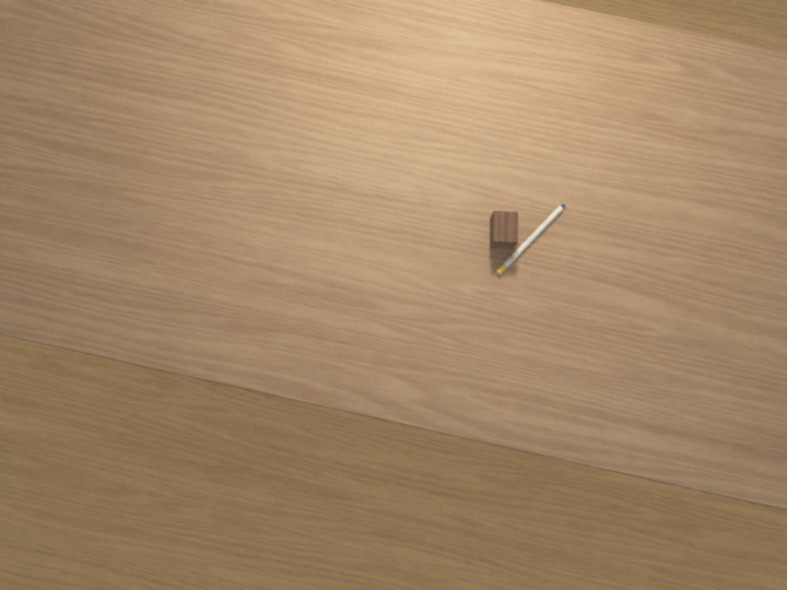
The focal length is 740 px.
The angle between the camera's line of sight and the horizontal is 81 deg.
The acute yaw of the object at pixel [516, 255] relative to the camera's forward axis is 44 deg.
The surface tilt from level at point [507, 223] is 0 deg.
